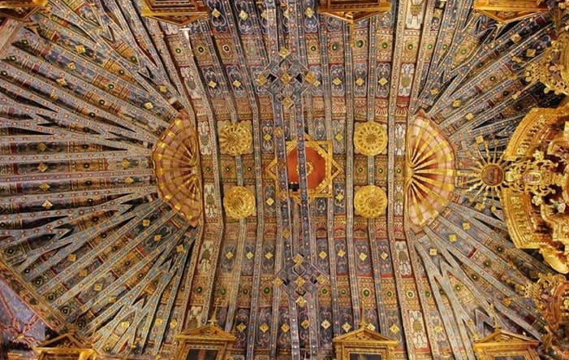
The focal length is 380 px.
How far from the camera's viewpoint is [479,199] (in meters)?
10.8

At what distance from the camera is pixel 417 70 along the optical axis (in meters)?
10.3

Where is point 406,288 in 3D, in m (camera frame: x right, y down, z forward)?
(3.53, 3.16, 10.99)

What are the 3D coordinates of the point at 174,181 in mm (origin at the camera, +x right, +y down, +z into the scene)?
(-3495, 57, 12256)

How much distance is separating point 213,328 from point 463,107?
9.26 m

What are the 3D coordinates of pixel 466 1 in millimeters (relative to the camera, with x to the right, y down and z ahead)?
(4353, -4267, 9213)

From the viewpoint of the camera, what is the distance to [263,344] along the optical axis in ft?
34.5

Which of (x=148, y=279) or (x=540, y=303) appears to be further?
(x=148, y=279)

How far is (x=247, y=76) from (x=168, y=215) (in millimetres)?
4981

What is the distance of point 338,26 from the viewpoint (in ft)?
32.8

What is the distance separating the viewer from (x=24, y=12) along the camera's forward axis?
927 centimetres

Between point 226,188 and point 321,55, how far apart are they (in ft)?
15.9

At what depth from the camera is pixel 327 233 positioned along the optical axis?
462 inches

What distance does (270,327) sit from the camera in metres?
10.7

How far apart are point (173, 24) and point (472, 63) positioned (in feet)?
25.3

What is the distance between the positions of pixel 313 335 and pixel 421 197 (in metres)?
5.11

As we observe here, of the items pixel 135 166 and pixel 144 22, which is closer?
pixel 144 22

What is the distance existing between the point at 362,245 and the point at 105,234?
7.87 meters

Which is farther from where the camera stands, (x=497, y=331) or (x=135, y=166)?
(x=135, y=166)

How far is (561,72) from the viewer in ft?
27.5

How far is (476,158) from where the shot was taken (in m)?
10.7
